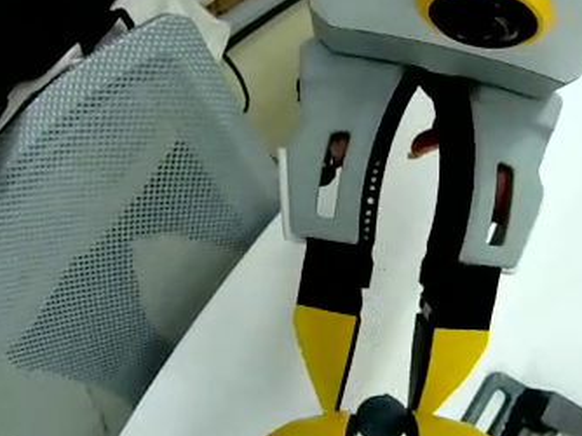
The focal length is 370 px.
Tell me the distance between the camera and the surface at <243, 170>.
25.7 centimetres from the camera.
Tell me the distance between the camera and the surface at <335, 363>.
11.7 centimetres from the camera.
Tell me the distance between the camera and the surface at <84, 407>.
22.3 centimetres from the camera.
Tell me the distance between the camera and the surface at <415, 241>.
24.8 centimetres from the camera.
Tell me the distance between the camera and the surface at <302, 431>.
8.6 centimetres from the camera.
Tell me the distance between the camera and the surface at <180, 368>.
23.3 centimetres from the camera.
